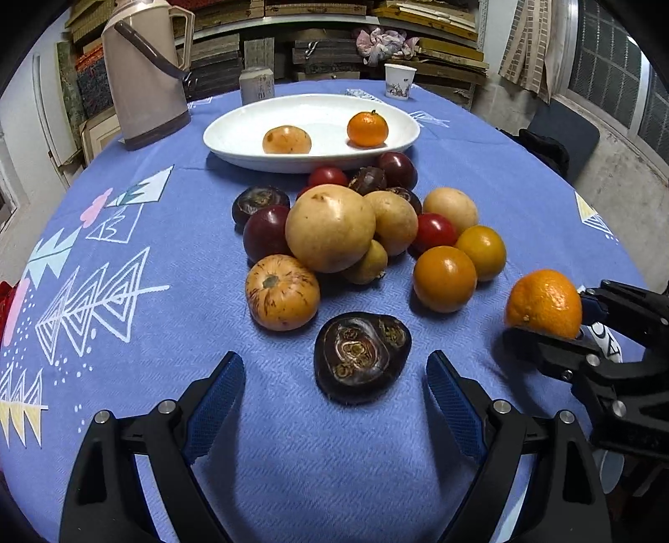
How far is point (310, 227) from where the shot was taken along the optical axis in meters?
0.115

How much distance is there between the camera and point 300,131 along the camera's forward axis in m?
0.201

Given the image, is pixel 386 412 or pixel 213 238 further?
pixel 213 238

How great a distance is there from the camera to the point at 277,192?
0.599 feet

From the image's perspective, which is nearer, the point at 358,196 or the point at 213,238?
the point at 358,196

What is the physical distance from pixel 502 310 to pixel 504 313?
3.6cm

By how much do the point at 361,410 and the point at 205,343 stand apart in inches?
3.63

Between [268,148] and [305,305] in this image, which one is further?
[268,148]

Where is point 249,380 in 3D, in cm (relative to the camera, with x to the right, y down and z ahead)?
(-4.3, 4.9, 11.9)

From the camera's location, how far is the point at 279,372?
122 mm

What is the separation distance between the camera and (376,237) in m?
0.148

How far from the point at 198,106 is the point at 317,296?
0.638m

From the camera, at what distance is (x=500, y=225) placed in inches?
7.87

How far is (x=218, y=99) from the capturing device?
47.3 centimetres

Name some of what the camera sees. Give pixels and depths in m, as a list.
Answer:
- dark fruit (361,356): 0.109 m

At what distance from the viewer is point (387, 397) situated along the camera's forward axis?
116 mm

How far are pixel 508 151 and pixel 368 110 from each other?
249 mm

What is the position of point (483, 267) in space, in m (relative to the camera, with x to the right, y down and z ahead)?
(0.093, -0.011, 0.142)
